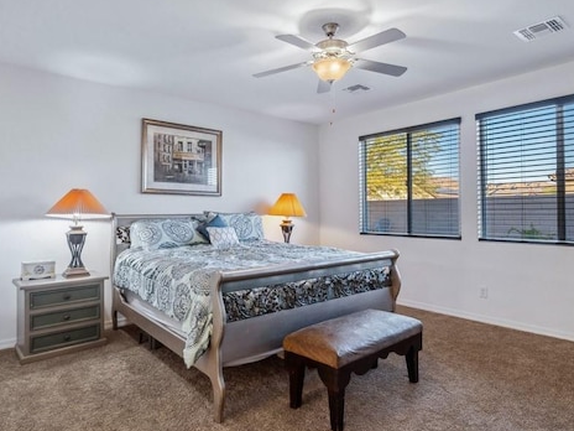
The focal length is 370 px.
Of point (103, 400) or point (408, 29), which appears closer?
point (103, 400)

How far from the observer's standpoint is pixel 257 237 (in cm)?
467

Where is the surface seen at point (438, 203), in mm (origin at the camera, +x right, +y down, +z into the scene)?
(1873, -150, 4749)

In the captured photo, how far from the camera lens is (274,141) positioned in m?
5.51

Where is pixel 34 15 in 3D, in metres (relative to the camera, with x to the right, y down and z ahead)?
(-1.79, -1.41, 2.52)

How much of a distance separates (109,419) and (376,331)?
5.60 ft

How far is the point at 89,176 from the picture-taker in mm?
3816

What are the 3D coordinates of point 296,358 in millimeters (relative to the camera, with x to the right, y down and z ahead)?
(51, 871, 2305)

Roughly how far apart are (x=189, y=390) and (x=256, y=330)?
68cm

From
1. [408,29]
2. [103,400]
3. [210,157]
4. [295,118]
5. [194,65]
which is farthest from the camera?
[295,118]

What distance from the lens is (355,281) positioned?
10.1ft

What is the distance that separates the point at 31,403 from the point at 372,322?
7.49 ft

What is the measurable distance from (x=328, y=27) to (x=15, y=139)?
2993 millimetres

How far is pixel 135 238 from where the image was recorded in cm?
376

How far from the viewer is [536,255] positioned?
3913 mm

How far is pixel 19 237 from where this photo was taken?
340cm

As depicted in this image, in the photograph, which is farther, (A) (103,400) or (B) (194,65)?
(B) (194,65)

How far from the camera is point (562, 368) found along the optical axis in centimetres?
302

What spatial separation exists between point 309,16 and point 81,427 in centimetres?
297

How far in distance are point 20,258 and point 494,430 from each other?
13.0 feet

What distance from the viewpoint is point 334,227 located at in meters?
5.89

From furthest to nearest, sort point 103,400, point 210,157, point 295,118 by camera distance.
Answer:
1. point 295,118
2. point 210,157
3. point 103,400

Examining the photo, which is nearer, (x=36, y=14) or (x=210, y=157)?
(x=36, y=14)
